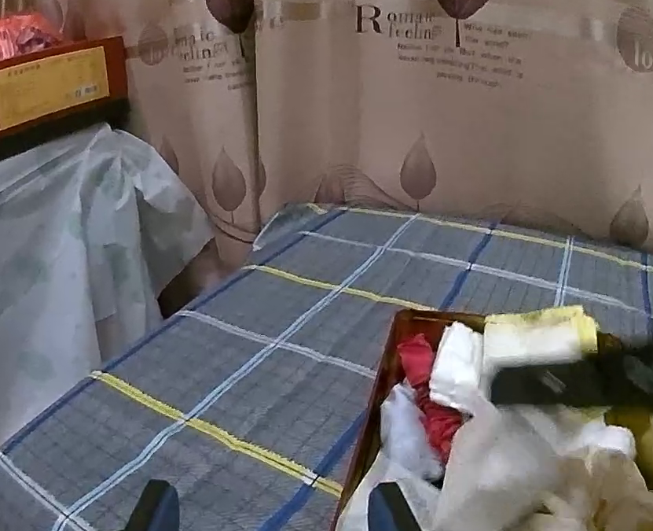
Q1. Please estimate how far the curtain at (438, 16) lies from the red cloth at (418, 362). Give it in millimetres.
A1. 447

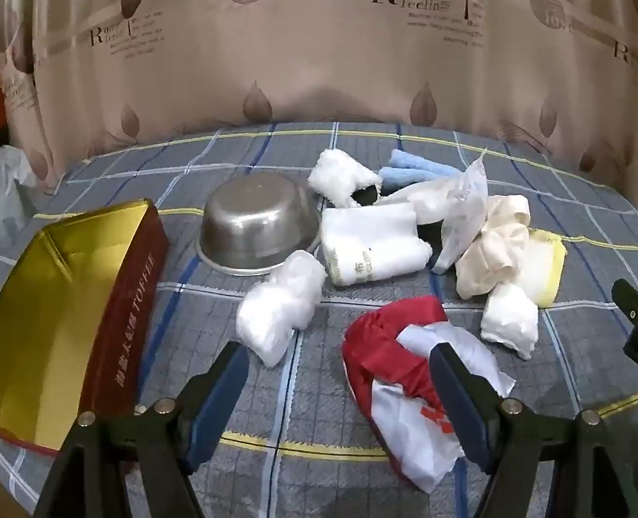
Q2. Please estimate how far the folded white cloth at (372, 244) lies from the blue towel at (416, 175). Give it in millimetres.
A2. 123

